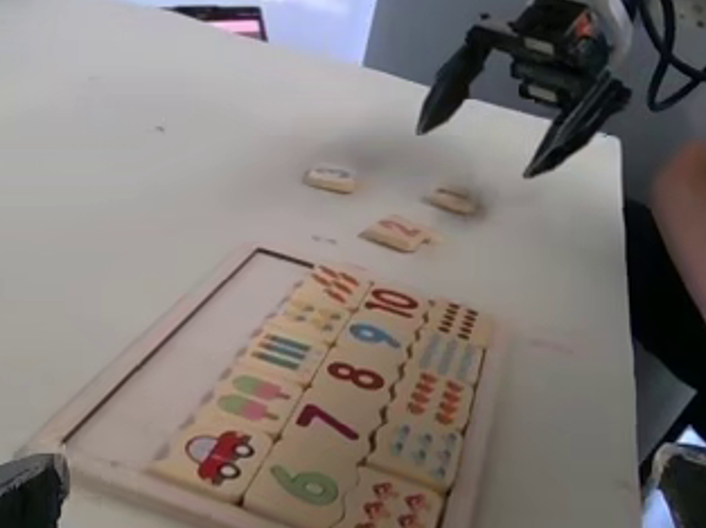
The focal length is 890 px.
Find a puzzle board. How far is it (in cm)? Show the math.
Pixel: (305, 409)
Edges: (126, 351), (480, 466)
Size in pixels = sqrt((480 - 126)^2 + (466 - 351)^2) = 372 px
Physical size: about 12.8 cm
Distance = focal length * physical size / size in pixels = 890 * 12.8 / 372 = 30.6 cm
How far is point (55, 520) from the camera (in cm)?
10.1
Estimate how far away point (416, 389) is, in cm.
33.1
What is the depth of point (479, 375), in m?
0.35
